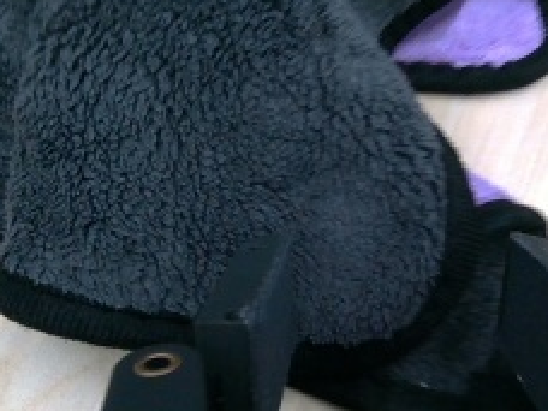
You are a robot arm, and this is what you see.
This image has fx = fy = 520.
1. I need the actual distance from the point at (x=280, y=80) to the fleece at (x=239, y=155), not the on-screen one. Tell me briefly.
Roughly 1.8 cm in a straight line.
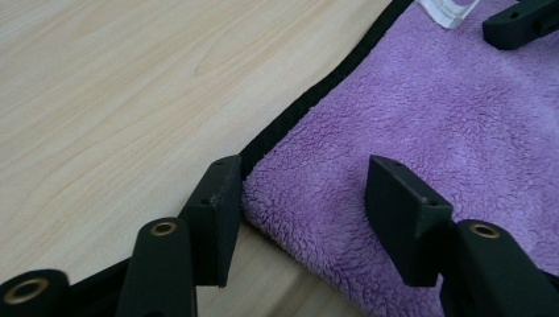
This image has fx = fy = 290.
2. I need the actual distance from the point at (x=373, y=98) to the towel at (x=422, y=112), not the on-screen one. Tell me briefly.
Roughly 2.1 cm in a straight line.
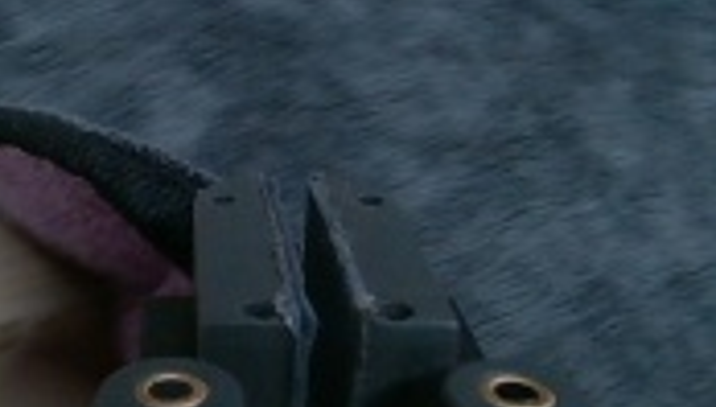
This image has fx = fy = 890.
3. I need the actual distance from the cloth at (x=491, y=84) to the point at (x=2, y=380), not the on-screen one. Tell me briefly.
Roughly 17.0 cm in a straight line.
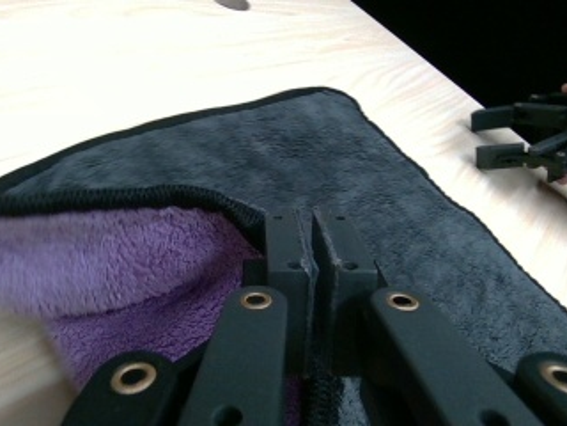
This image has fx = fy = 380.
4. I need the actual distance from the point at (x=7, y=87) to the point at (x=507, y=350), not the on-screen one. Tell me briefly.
Roughly 33.2 cm in a straight line.
